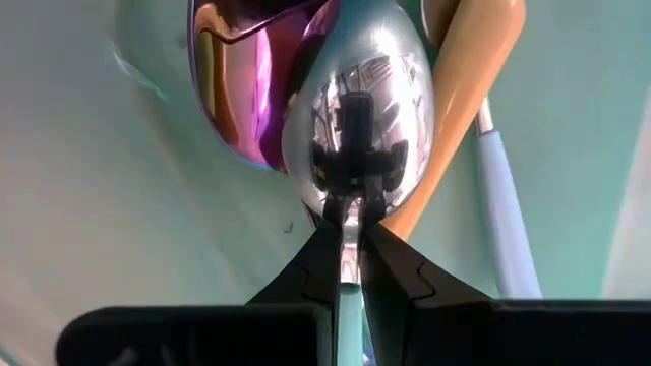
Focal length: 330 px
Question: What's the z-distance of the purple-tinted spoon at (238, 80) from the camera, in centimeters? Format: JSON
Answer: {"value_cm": 8.3}

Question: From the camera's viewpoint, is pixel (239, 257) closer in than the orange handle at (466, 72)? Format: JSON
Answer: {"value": false}

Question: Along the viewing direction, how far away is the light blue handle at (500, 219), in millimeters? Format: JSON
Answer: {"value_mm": 125}

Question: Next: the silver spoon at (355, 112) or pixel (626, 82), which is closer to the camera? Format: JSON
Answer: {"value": "silver spoon at (355, 112)"}

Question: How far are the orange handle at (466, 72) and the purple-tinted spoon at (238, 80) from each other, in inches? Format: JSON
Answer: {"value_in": 2.5}

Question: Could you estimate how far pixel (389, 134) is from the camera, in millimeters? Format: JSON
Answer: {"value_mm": 84}

